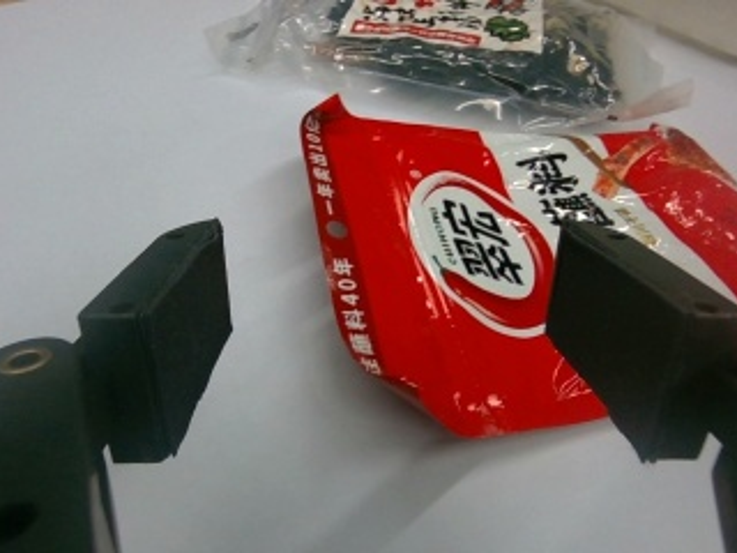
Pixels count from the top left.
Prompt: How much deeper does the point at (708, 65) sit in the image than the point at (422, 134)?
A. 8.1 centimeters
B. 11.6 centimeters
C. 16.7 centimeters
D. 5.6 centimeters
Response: B.

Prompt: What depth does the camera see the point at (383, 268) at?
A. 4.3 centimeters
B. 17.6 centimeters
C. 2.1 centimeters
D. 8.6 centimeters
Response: B.

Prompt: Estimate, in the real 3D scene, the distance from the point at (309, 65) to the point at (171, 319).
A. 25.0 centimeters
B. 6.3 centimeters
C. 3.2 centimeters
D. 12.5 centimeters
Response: A.

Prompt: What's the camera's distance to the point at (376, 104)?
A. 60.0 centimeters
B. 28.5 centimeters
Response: B.

